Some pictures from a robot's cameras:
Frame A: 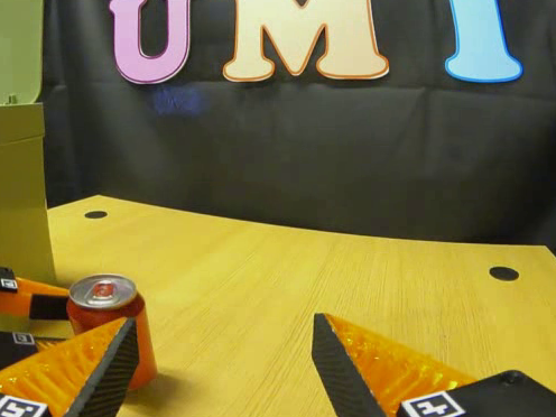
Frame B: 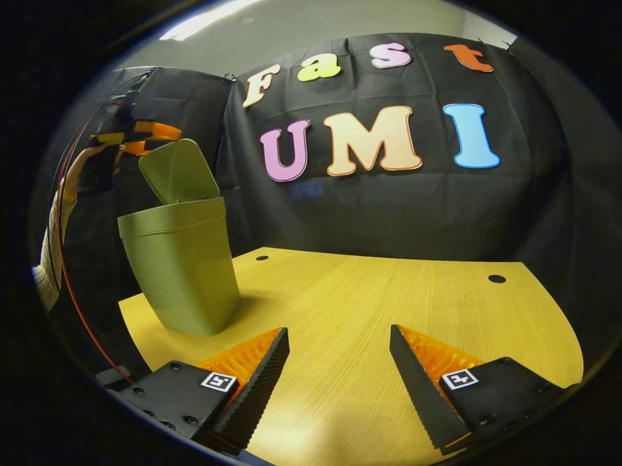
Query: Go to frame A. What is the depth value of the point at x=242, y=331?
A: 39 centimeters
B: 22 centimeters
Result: A: 39 centimeters
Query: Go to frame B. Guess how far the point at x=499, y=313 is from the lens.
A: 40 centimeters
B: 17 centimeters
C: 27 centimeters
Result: C: 27 centimeters
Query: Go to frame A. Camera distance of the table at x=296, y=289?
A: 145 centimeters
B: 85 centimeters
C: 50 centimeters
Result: C: 50 centimeters
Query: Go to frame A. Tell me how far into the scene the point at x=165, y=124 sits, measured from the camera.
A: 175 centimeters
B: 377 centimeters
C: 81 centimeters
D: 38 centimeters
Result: C: 81 centimeters
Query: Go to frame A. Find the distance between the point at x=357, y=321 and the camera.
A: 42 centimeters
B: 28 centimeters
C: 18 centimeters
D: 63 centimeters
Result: A: 42 centimeters
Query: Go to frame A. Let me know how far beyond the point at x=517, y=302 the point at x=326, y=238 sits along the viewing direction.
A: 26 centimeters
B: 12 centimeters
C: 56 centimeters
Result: A: 26 centimeters
